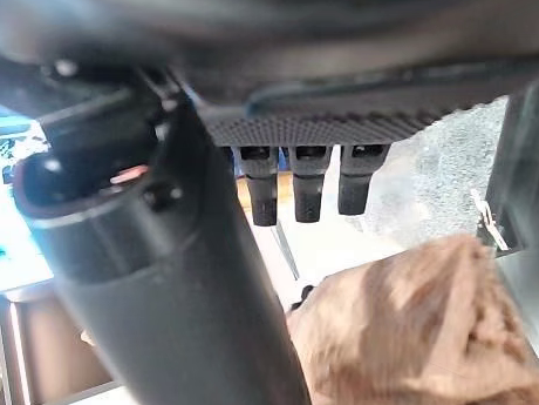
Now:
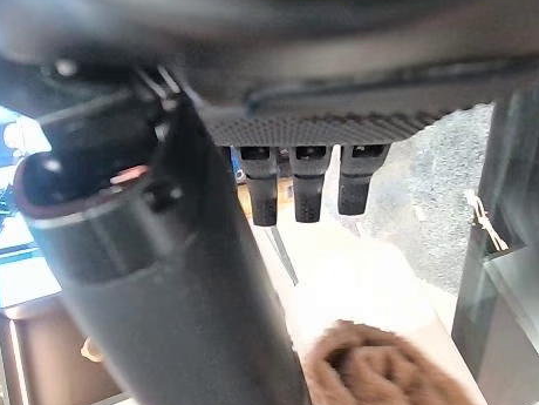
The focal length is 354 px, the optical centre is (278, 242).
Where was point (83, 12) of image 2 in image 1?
on the gripper
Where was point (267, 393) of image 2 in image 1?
on the gripper
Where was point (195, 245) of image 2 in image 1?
on the gripper
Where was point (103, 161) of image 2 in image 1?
on the gripper
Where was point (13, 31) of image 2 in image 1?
on the gripper
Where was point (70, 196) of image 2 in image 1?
on the gripper
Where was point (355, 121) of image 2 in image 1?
on the gripper
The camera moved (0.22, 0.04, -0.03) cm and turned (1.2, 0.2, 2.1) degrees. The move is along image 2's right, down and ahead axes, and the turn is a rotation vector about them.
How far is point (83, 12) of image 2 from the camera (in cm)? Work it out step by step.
Same point in image 1: it moves with the camera, so can't triangulate
Depth ≈ 4.4 cm
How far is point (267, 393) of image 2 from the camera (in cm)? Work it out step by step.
Same point in image 1: it moves with the camera, so can't triangulate
Depth ≈ 9.4 cm
